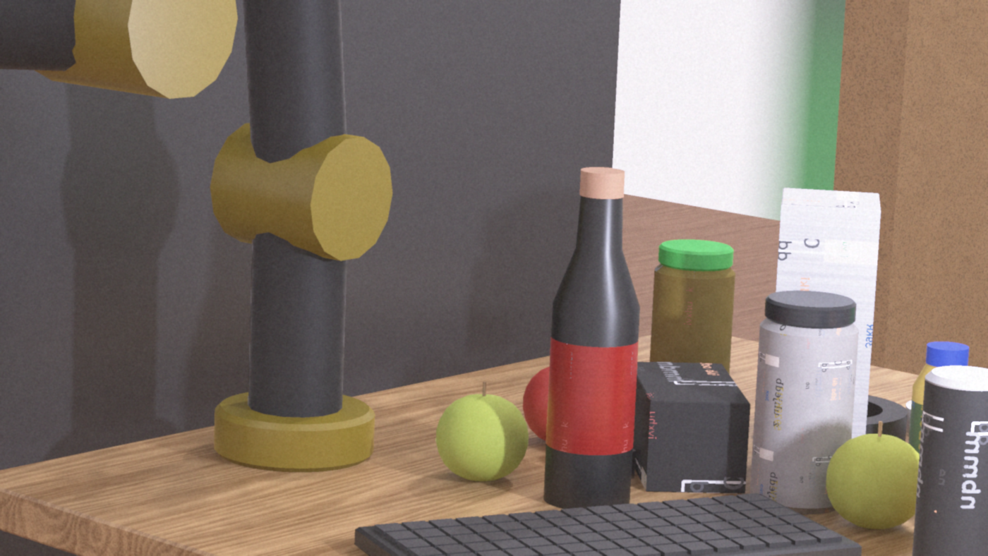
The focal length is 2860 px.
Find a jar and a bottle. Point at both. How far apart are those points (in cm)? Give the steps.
Jar: pixel (802, 396), depth: about 194.6 cm
Bottle: pixel (593, 358), depth: about 193.0 cm
Gap across the image: about 14.5 cm
Depth gap = 194.6 - 193.0 = 1.6 cm
Total distance = sqrt(gap across the image^2 + depth gap^2) = sqrt(14.5^2 + 1.6^2) = 14.6 cm
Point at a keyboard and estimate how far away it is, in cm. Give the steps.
Position in the image: (618, 532)
Edge pixels: (375, 524), (820, 524)
Span in the image = 820 - 375 = 445 px
True span: about 29.4 cm
Depth = focal length * true span / span in the image = 2860 * 29.4 / 445 = 189.0 cm
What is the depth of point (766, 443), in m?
1.965
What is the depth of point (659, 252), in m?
2.187
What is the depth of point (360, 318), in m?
2.405
